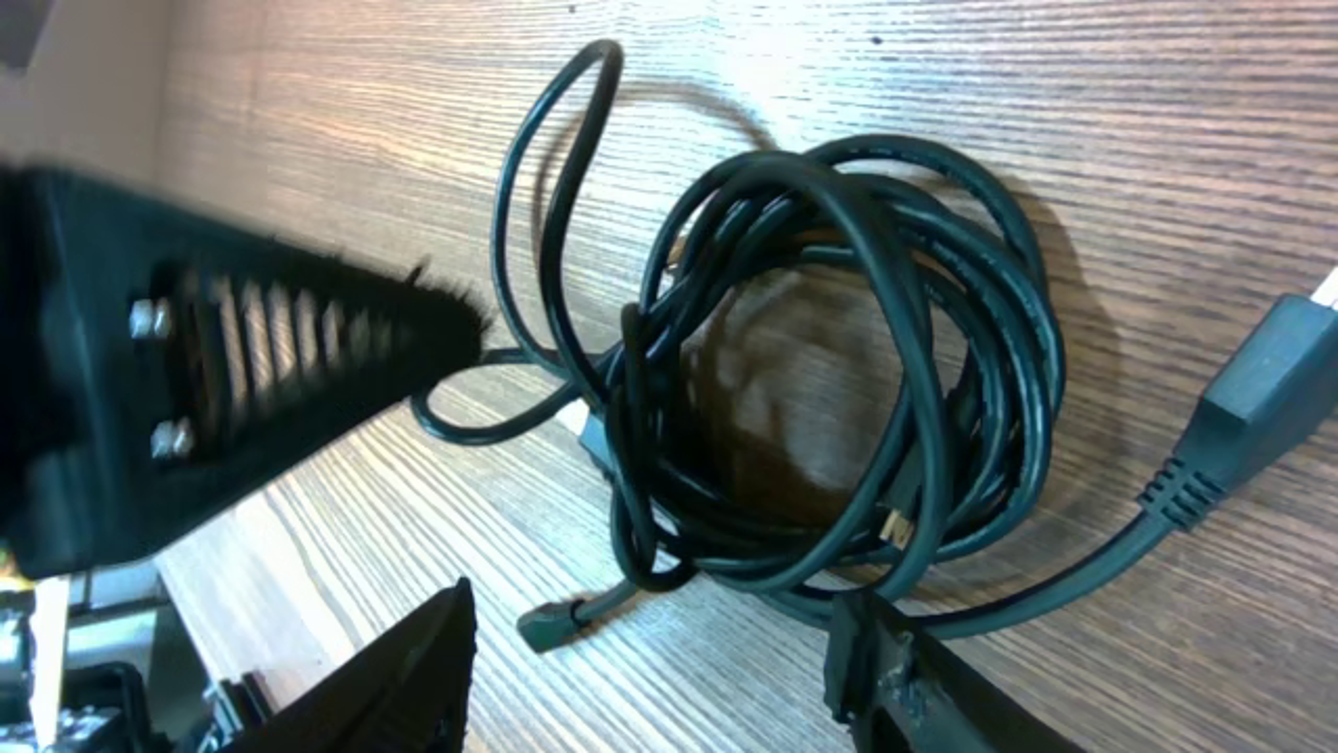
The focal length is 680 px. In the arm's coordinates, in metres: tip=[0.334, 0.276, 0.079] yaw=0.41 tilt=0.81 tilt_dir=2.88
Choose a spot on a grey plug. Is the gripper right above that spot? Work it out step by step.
Grey plug: pixel (1255, 398)
Going straight down, the gripper lands at: (853, 549)
Error right in the picture ≈ 0.065 m
Error up in the picture ≈ 0.032 m
Picture right, in the arm's axes = (cos(yaw), sin(yaw)) = (cos(0.41), sin(0.41)) = (0.917, 0.399)
Picture up, in the arm's axes = (-sin(yaw), cos(yaw)) = (-0.399, 0.917)
Move = error right · picture right + error up · picture up = 0.065 · (0.917, 0.399) + 0.032 · (-0.399, 0.917) = (0.047, 0.055) m
Target = tip + move = (0.334, 0.276) + (0.047, 0.055) = (0.381, 0.331) m
Distance to move = √(0.047² + 0.055²) = 0.072 m
Lined up (within 0.02 m)? 0.072 ≥ 0.02, so no
